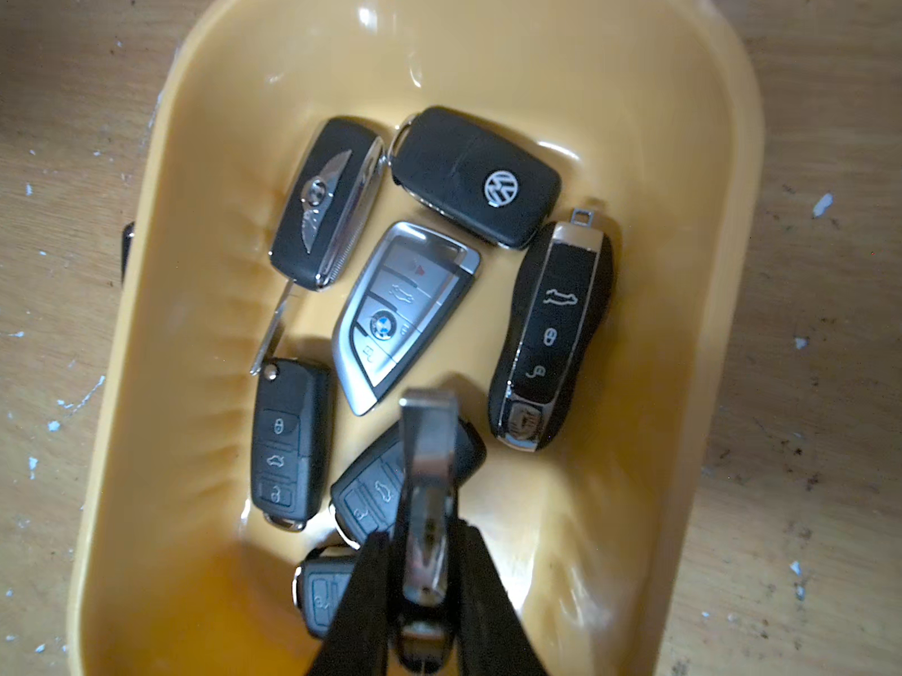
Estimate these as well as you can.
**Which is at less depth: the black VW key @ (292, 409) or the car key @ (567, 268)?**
The car key.

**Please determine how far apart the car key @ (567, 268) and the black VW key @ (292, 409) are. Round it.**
12 centimetres.

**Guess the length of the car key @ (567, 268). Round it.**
8 centimetres.

